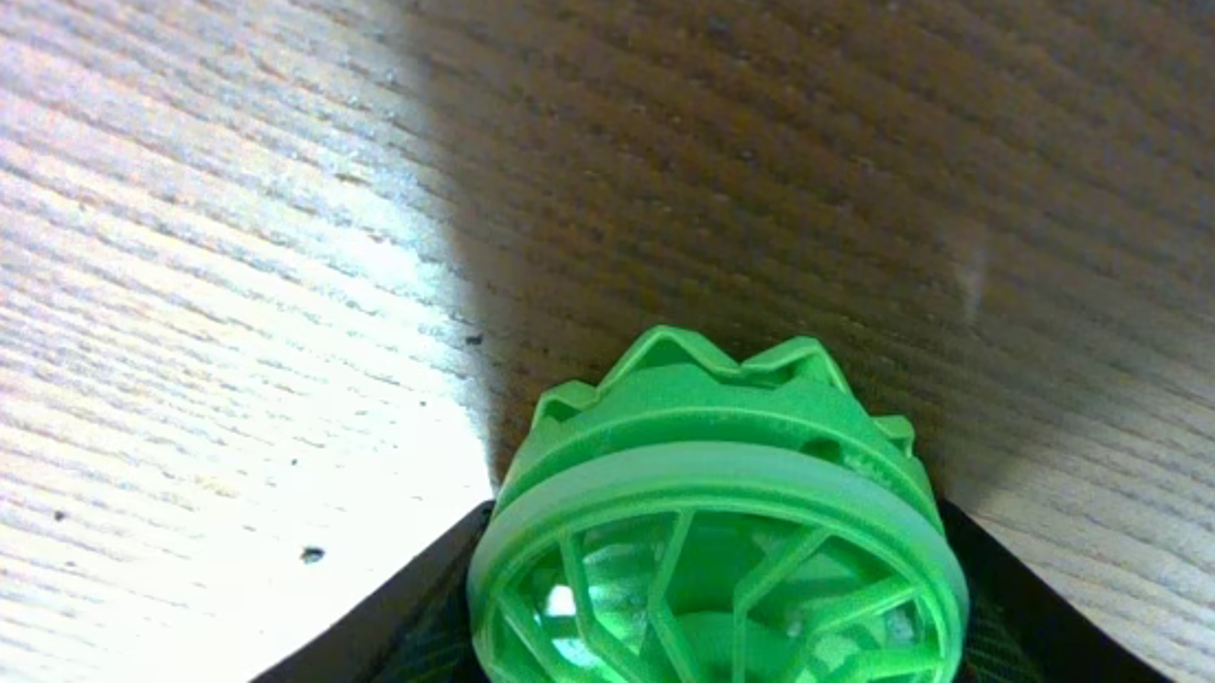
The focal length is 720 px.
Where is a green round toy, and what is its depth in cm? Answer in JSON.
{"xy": [715, 547], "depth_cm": 7.2}
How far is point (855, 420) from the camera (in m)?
0.076
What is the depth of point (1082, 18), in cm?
6.2
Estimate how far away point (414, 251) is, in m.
0.077
